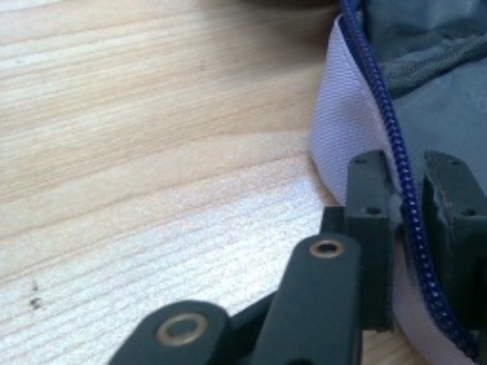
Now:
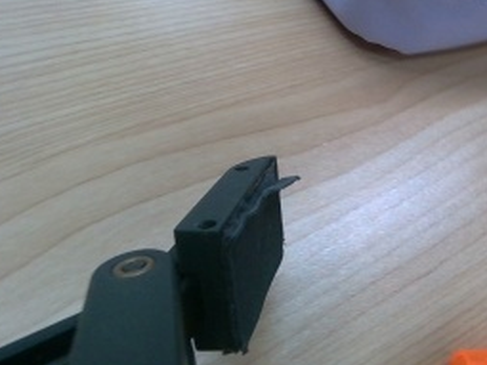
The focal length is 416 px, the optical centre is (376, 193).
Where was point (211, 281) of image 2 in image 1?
on the gripper
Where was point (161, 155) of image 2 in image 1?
out of view
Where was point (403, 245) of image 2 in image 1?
out of view
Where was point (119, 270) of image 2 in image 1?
on the gripper
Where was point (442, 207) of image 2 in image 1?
out of view
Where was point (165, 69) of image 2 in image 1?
out of view
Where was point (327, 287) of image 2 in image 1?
out of view
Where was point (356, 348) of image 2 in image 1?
out of view
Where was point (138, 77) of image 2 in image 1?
out of view
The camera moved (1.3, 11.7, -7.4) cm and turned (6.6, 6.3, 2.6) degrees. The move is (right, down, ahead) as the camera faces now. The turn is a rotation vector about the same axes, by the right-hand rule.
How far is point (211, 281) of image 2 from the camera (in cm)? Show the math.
Match in image 1: it moves with the camera, so can't triangulate
Estimated depth: about 7.2 cm
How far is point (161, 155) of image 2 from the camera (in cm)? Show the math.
Match in image 1: out of view, so can't triangulate
Estimated depth: about 13.2 cm
